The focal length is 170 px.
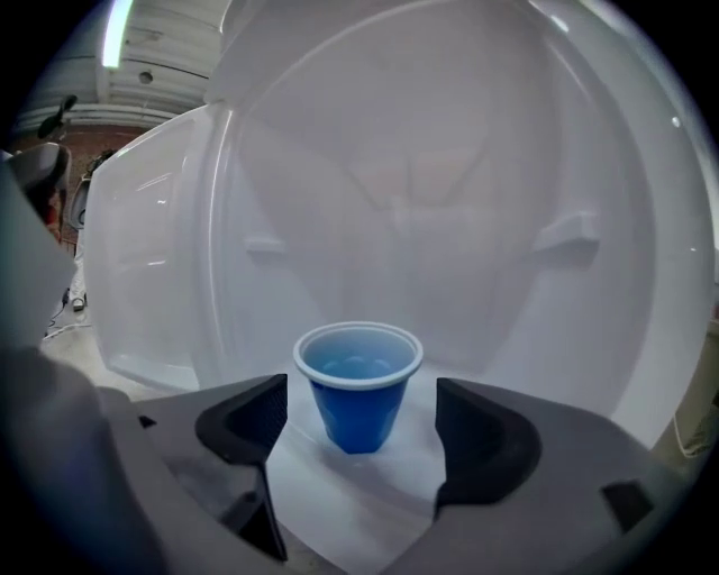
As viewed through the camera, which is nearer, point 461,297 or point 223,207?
point 223,207

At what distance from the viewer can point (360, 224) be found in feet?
0.741

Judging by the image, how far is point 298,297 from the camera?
0.211 meters

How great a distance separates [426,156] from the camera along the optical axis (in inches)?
6.77

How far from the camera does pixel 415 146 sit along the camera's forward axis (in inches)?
6.85

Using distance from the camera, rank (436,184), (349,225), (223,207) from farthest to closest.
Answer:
1. (349,225)
2. (436,184)
3. (223,207)

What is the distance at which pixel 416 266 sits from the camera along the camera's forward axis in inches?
8.01

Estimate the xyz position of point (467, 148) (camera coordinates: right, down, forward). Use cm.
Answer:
(12.8, -16.9, 14.8)

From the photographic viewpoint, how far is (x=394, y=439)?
12.1 centimetres

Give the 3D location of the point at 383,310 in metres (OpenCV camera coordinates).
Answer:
(0.031, 0.029, 0.232)

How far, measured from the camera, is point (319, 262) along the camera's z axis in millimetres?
227

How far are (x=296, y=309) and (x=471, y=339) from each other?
0.741ft

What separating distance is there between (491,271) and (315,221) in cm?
22.5

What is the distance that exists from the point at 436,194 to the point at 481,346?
194 millimetres

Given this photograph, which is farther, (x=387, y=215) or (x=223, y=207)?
(x=387, y=215)

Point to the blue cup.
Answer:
(357, 382)

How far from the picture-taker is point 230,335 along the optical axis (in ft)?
0.510

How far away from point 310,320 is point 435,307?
167 mm
